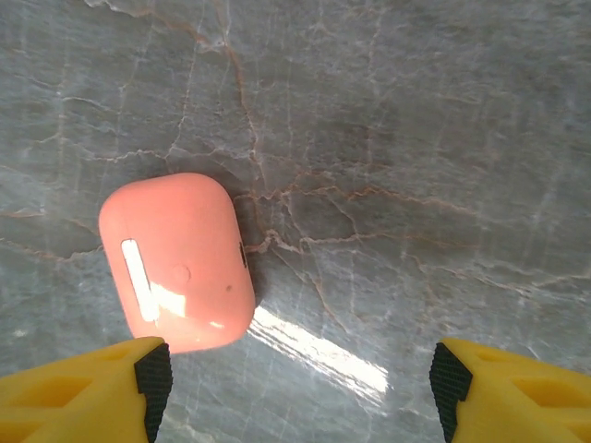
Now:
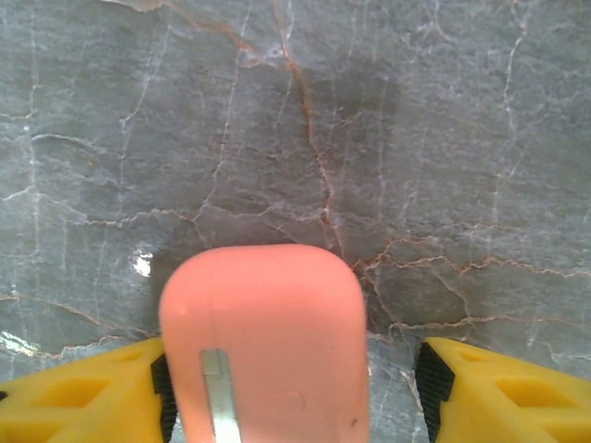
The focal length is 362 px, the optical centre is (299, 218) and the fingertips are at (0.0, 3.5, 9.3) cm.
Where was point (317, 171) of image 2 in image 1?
[247, 123]
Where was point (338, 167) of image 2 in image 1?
[260, 121]
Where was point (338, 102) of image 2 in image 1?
[260, 76]
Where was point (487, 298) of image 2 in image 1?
[368, 219]
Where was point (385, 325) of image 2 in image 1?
[297, 239]
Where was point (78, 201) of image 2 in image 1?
[89, 144]
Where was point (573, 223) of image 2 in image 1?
[425, 163]
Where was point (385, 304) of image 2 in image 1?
[296, 222]
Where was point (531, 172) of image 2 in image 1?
[392, 125]
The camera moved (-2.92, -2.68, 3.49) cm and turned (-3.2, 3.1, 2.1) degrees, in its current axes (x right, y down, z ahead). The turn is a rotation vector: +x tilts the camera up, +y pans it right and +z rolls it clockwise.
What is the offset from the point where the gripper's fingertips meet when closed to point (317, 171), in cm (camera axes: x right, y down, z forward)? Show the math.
Match in image 1: (247, 123)
Lens distortion: small
Without the rotation = (247, 123) rotated by (3.2, -3.1, -2.1) degrees = (222, 102)
Disparity in x = 222 - 317 = -95 px
Pixels from centre = 222 - 299 = -77 px
Depth = (focal length * move right - pixels from centre * move ahead) / disparity = (362 * (-2.92) - (-77) * 3.49) / (-95) = (-1057.04 - (-268.73)) / (-95) = -788.31 / (-95) = 8.3 cm
Right of the camera = (x - centre x) * depth / focal length = (317 - 299) * 8.3 / 362 = 0.4 cm
Down from the camera = (y - centre y) * depth / focal length = (171 - 218) * 8.3 / 362 = -1.1 cm
Offset = (right, down, depth) - fingertips = (0.4, -1.1, 8.3) - (0.0, 3.5, 9.3) = (0.4, -4.6, -1.0) cm
Would the fingertips close on that exact spot? no
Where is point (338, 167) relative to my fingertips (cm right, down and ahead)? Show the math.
Match in image 1: (260, 121)
Lens distortion: small
Without the rotation = (260, 121) rotated by (3.2, -3.1, -2.1) degrees = (235, 100)
Disparity in x = 235 - 338 = -103 px
Pixels from centre = 235 - 299 = -64 px
Depth = (focal length * move right - pixels from centre * move ahead) / disparity = (362 * (-2.92) - (-64) * 3.49) / (-103) = (-1057.04 - (-223.36)) / (-103) = -833.68 / (-103) = 8.1 cm
Right of the camera = (x - centre x) * depth / focal length = (338 - 299) * 8.1 / 362 = 0.9 cm
Down from the camera = (y - centre y) * depth / focal length = (167 - 218) * 8.1 / 362 = -1.1 cm
Offset = (right, down, depth) - fingertips = (0.9, -1.1, 8.1) - (0.0, 3.5, 9.3) = (0.9, -4.6, -1.2) cm
Would the fingertips close on that exact spot? no
